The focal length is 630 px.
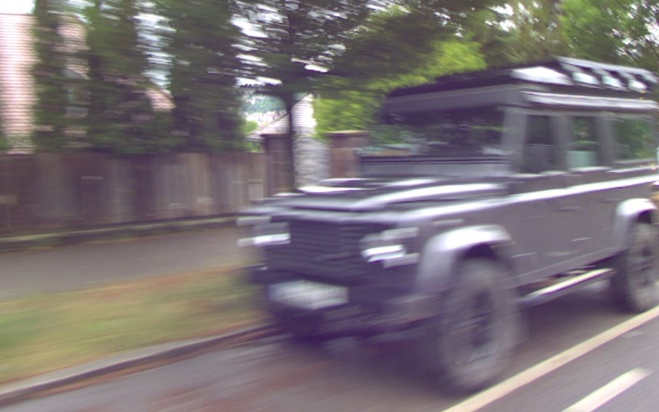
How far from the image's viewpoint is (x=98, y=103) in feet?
29.2

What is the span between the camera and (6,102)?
826 centimetres

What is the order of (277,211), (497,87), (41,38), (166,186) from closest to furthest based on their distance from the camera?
(277,211) → (497,87) → (41,38) → (166,186)

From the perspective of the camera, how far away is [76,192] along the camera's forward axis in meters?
9.53

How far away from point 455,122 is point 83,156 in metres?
5.30

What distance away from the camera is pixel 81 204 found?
29.4ft

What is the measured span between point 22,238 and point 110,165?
156 cm

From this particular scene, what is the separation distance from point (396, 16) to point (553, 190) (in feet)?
8.60

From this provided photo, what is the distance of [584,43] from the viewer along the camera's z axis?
669 inches

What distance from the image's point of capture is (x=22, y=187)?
814 cm

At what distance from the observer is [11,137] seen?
8268 millimetres

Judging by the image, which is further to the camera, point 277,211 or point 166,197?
point 166,197

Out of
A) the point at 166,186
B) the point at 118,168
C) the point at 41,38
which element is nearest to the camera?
the point at 41,38

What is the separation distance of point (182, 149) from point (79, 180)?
76.0 inches

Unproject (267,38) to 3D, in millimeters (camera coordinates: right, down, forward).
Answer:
(-624, -1613, 6185)

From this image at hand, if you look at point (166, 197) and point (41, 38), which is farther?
point (166, 197)

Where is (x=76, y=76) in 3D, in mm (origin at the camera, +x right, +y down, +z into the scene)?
(-3730, -1827, 8948)

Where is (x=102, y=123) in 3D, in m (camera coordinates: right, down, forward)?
(-3.31, -1.14, 8.94)

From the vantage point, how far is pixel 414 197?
4293mm

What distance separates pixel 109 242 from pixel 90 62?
255 centimetres

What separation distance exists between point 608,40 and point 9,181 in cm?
1494

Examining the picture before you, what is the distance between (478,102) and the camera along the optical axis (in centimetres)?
507
